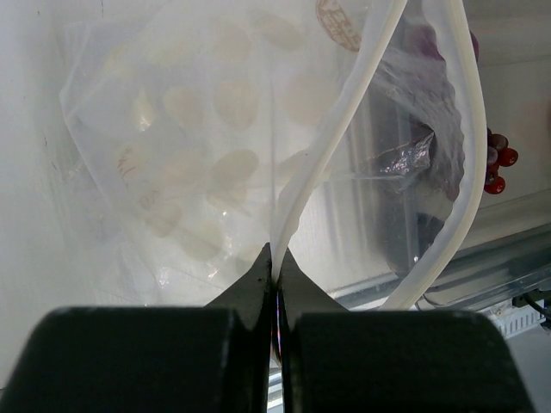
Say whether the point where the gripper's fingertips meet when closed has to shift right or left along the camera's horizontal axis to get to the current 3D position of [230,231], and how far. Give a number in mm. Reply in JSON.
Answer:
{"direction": "left", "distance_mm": 44}

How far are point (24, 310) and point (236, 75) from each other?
269 millimetres

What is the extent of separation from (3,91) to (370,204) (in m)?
0.34

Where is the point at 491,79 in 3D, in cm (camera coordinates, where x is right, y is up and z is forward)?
(26.0, 15.1, 40.1)

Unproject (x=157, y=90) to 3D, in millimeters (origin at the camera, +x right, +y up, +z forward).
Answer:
(-102, 97, 283)

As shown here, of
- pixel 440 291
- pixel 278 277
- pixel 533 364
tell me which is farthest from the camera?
pixel 533 364

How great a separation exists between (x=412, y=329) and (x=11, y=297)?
335 millimetres

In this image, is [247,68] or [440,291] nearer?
[247,68]

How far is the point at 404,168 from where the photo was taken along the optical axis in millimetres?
364

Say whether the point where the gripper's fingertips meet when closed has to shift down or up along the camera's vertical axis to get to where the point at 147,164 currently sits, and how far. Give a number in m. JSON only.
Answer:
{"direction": "up", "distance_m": 0.052}

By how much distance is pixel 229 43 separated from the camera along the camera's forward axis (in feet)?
0.97

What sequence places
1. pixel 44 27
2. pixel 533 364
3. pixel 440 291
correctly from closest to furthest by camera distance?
pixel 44 27 < pixel 440 291 < pixel 533 364

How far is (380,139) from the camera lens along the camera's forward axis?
0.35 m

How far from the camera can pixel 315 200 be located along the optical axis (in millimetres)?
347

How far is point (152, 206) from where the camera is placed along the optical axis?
0.967 feet

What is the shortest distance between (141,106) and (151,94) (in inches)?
0.51

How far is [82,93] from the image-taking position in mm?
263

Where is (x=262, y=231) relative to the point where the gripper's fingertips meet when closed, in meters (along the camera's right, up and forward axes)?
(-0.013, -0.010, 0.185)

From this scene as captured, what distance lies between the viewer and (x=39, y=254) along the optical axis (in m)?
0.27

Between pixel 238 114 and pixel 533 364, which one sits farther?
pixel 533 364

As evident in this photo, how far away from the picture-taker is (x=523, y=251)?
460 mm

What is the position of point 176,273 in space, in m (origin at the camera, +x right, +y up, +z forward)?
(-0.094, -0.064, 0.309)

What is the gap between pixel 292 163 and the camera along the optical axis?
0.33 meters

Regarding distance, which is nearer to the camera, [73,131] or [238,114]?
[73,131]

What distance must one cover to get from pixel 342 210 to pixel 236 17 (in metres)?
0.21

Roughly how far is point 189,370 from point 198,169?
285 mm

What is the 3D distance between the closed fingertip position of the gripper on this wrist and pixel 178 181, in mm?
177
